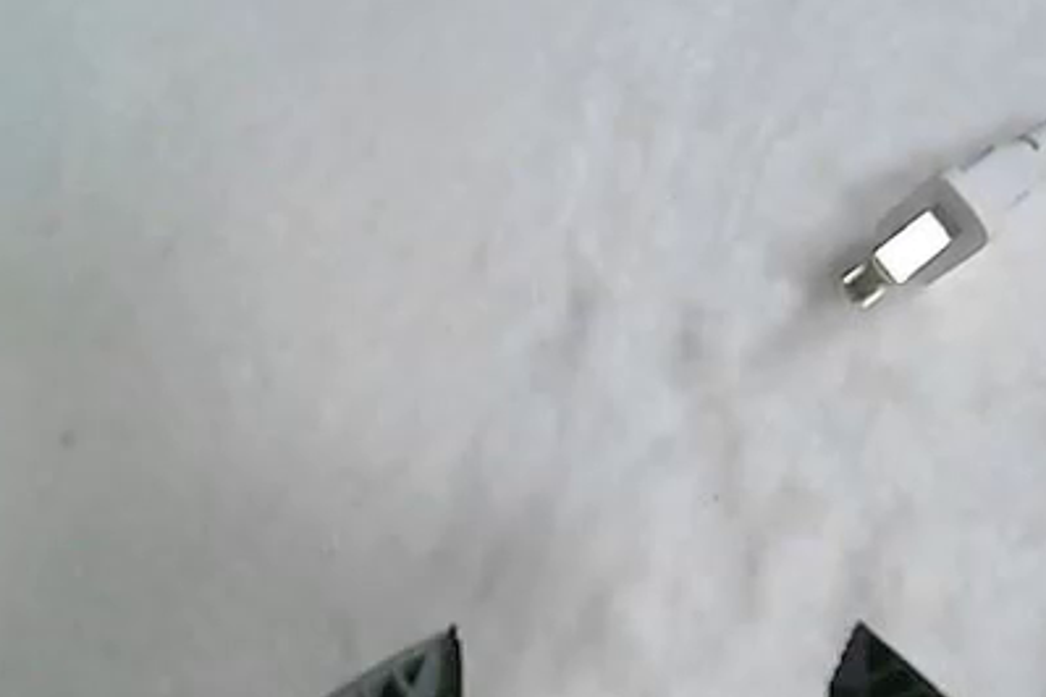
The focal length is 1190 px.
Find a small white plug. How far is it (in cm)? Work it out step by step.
Pixel: (945, 221)
Edge pixels: (947, 174), (992, 235)
Apparent span = √((992 − 947)² + (235 − 174)²) = 76 px
Real span ≈ 1.1 cm
Depth = focal length × real span ÷ apparent span = 1190 × 1.1 ÷ 76 = 17.2 cm
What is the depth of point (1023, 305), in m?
0.179
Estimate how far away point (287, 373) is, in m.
0.188
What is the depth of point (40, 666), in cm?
17.8
